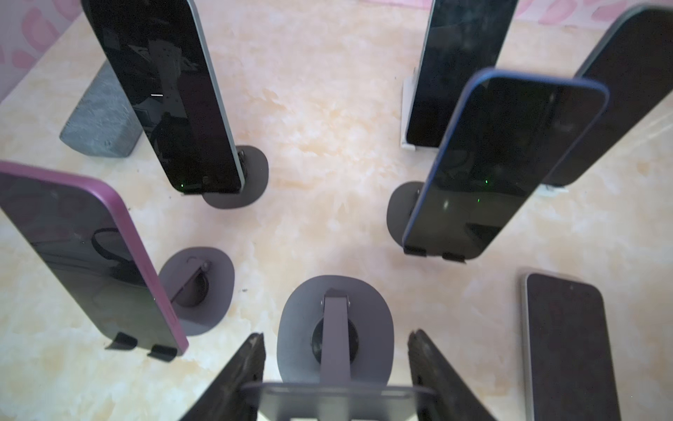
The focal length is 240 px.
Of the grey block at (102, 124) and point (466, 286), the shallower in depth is point (466, 286).
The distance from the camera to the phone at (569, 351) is 0.213 m.
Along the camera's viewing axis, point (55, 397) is 0.212 m out.
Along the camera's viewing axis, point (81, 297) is 0.159 m out.
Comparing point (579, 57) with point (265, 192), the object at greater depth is point (579, 57).
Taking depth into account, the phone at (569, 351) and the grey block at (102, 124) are 0.542 m apart.
